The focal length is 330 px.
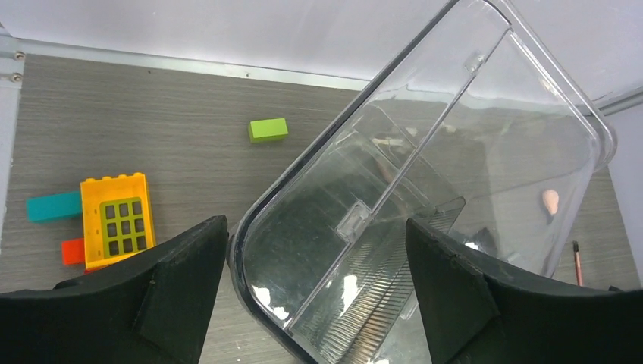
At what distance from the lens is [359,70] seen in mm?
544

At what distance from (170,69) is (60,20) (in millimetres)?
125

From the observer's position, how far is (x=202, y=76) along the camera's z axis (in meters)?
0.464

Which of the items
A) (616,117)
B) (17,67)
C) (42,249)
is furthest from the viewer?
(616,117)

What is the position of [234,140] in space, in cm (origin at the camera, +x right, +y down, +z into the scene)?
(-12.2, -6.1, 46.0)

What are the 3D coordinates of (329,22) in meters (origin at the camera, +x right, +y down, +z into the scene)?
(0.011, -0.213, 0.429)

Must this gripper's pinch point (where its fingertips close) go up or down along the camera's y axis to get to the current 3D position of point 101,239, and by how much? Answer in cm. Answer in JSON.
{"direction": "down", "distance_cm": 4.5}

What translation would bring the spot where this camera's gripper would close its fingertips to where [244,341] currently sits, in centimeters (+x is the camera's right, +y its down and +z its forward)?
(-9.3, 17.8, 25.6)

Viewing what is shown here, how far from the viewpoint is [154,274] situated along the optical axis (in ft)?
0.277

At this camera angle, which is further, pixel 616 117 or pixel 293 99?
pixel 616 117

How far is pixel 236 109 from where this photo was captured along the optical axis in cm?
47.1

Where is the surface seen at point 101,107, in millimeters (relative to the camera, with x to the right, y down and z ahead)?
(-277, -97, 408)

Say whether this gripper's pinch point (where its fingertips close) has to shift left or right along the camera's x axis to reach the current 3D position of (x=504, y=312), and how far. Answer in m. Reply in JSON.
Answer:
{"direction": "right", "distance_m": 0.042}

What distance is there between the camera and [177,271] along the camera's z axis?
3.84 inches

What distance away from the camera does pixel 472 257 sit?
0.313 feet

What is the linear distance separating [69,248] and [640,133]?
1.079 metres

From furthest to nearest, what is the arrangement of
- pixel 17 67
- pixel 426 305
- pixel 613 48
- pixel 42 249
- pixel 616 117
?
pixel 616 117
pixel 613 48
pixel 17 67
pixel 42 249
pixel 426 305

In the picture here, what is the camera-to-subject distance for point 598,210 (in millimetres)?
712

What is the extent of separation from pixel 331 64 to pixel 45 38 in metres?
0.379

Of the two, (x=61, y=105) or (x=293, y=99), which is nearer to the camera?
(x=61, y=105)

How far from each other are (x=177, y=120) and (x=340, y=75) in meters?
0.271

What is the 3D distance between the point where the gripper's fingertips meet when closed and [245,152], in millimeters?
335

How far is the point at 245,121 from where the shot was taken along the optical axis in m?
0.472

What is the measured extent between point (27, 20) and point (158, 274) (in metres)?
0.471

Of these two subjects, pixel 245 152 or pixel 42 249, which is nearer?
pixel 42 249

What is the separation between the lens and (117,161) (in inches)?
15.77

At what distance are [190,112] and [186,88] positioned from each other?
3.7 centimetres
